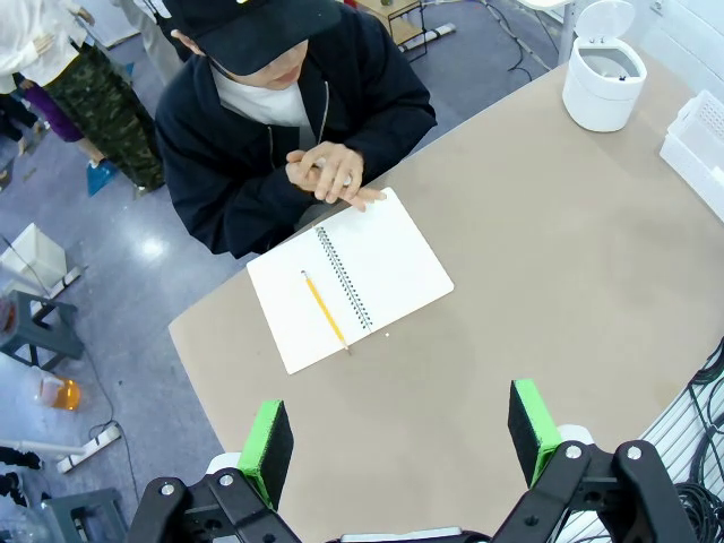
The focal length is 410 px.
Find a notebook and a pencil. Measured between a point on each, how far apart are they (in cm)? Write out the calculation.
Notebook: pixel (373, 268), depth ≈ 63.6 cm
Pencil: pixel (320, 302), depth ≈ 63.3 cm
Gap across the image ≈ 9.8 cm
Depth gap = 63.6 - 63.3 = 0.3 cm
Straight-line distance = sqrt(gap across the image^2 + depth gap^2) = sqrt(9.8^2 + 0.3^2) = 9.8 cm
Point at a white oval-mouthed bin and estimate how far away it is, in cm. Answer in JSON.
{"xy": [600, 85], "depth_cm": 54.9}
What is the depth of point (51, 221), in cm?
217.7
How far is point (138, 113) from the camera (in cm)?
164.5
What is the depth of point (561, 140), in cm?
65.5
